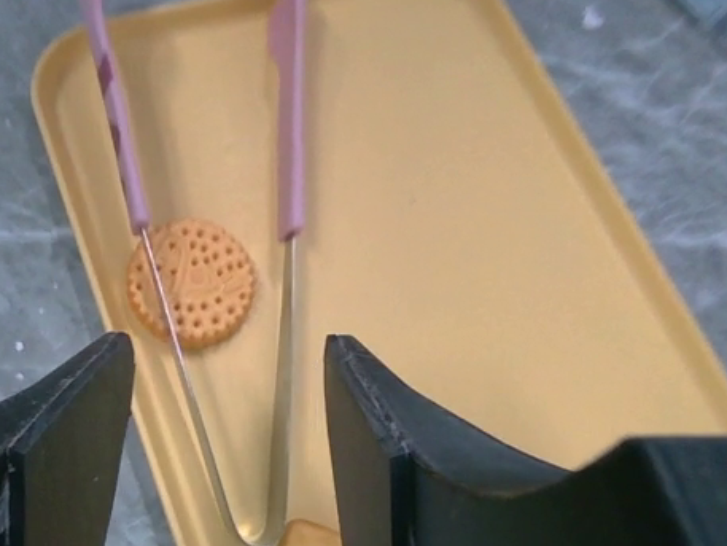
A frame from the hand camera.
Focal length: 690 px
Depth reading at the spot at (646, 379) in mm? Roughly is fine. 301 mm.
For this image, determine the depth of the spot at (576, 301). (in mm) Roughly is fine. 305 mm.
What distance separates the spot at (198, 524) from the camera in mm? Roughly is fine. 231 mm.
